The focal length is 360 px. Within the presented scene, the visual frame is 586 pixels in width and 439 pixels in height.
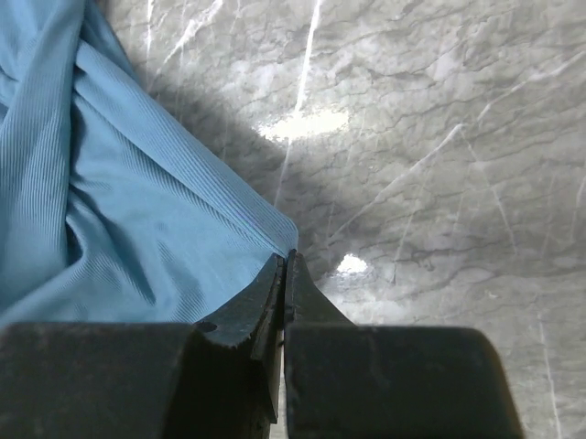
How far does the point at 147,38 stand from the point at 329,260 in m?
0.176

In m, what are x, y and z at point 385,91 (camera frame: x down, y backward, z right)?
(-0.064, -0.182, 0.043)

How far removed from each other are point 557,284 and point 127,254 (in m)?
0.254

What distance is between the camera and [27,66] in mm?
217

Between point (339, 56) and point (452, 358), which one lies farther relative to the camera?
point (339, 56)

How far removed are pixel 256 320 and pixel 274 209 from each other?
0.349 ft

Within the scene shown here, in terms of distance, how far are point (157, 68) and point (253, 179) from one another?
9.4cm

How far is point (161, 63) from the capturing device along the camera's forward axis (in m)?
0.222

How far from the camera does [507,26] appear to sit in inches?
6.27

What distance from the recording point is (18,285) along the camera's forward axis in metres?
0.261

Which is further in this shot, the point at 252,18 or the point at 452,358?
the point at 252,18

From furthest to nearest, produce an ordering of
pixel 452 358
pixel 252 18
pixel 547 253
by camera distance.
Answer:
pixel 252 18
pixel 547 253
pixel 452 358

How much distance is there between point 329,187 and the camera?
0.201 metres

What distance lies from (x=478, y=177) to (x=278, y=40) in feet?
0.415

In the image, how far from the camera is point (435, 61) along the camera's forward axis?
17.2 cm

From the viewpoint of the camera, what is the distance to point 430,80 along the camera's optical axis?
174 mm

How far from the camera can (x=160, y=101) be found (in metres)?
0.227

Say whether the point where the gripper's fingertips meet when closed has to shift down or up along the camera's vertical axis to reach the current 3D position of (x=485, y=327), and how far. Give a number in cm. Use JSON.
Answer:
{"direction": "down", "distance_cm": 3.9}

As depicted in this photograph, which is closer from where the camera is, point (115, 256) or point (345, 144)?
point (345, 144)

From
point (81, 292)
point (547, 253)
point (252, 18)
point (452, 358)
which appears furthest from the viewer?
point (81, 292)

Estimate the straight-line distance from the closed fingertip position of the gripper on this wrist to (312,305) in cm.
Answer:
5.9

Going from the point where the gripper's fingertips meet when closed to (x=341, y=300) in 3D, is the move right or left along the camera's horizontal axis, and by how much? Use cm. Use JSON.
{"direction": "right", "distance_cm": 2.9}

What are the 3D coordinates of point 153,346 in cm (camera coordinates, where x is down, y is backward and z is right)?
(1.2, -3.3, -1.3)

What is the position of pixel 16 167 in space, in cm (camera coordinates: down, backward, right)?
(-3.2, -23.1, -18.5)

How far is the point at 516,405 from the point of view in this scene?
0.188 meters

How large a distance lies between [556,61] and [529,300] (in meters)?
0.112

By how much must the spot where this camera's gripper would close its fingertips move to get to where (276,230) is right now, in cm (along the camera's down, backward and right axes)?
(-1.2, -2.3, -0.6)
